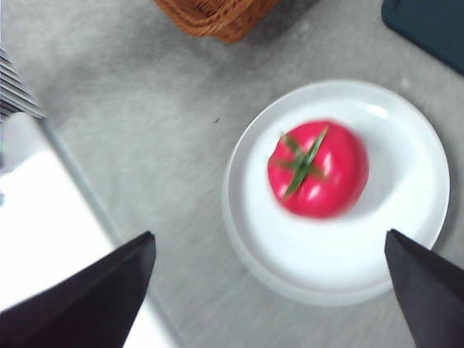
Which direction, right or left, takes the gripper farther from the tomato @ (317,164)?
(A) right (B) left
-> B
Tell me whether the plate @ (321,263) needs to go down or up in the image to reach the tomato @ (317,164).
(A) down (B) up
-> B
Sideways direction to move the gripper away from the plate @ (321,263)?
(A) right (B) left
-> B
